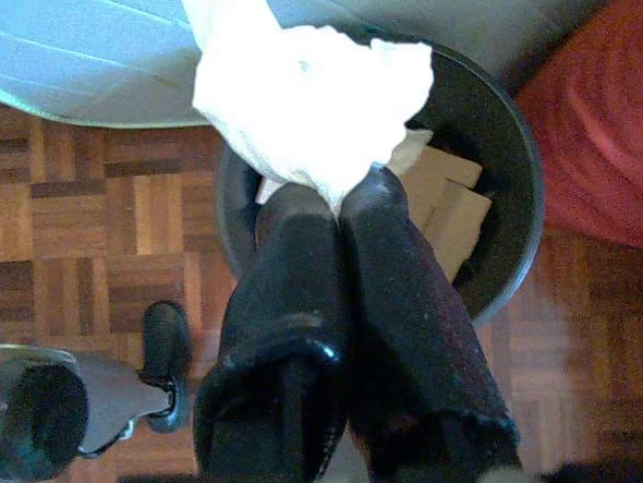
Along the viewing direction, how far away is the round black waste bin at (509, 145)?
~42.8 cm
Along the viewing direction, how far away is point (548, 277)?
~70.0 cm
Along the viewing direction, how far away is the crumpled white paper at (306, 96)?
~8.5 cm
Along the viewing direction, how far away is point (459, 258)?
~48.4 cm
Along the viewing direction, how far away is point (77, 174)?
~69.8 cm
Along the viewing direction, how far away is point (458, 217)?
~48.0 cm
